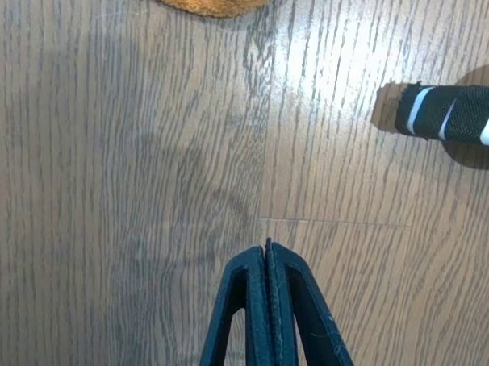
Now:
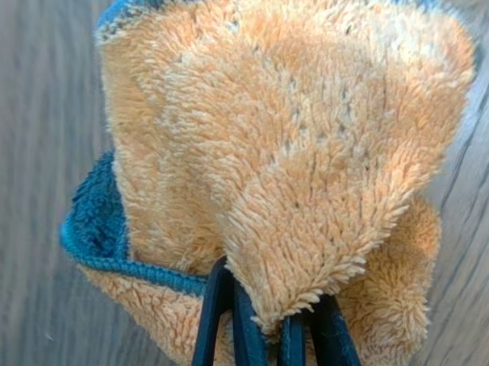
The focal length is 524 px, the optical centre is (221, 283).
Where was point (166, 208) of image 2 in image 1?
out of view
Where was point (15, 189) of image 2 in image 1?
out of view
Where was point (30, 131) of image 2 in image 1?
out of view
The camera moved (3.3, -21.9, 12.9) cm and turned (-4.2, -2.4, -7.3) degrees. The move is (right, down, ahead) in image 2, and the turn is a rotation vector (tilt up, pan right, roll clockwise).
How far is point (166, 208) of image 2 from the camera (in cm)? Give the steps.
In image 1: out of view, so can't triangulate
Depth by eye ≈ 13.0 cm
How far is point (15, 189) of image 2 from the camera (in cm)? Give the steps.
In image 1: out of view, so can't triangulate
Depth by eye ≈ 19.8 cm
